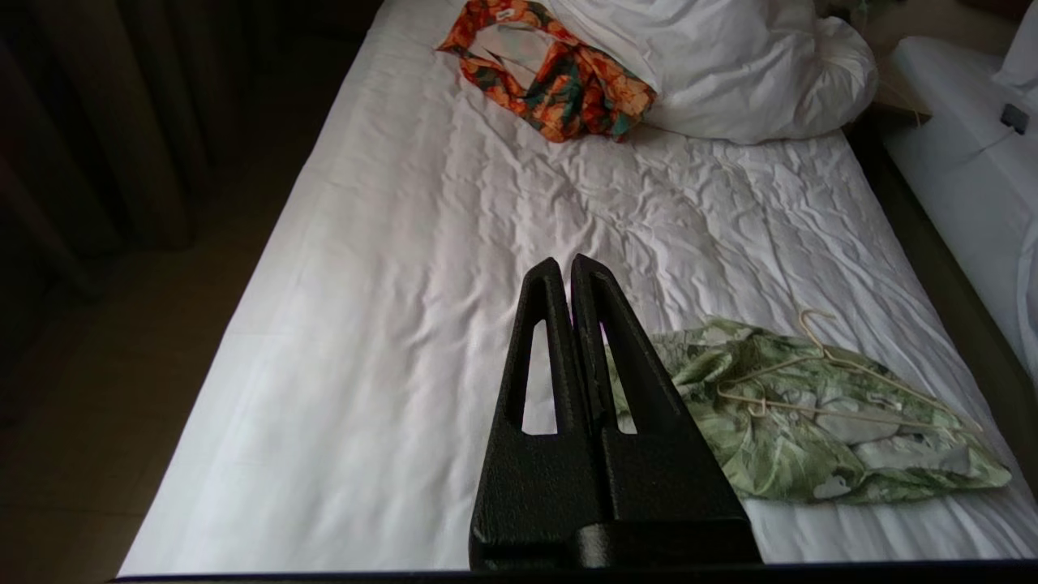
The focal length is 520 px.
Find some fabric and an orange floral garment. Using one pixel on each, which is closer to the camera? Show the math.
Fabric: at (798, 455), depth ≈ 65.0 cm
Orange floral garment: at (585, 96), depth ≈ 101.6 cm
Depths: 65.0 < 101.6
Answer: fabric
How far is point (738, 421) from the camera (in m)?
0.69
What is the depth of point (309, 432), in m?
0.59
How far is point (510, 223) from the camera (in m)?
0.87
